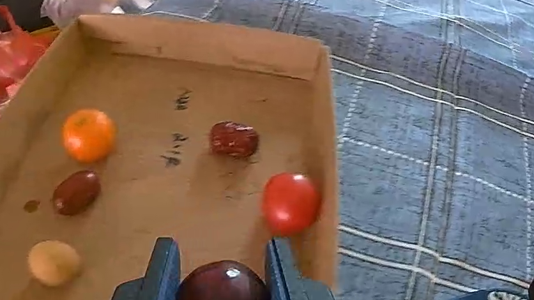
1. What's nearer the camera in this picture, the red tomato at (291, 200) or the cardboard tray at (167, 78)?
red tomato
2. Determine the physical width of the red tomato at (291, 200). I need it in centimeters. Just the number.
3.1
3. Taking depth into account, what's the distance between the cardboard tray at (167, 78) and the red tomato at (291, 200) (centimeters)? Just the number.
14.5
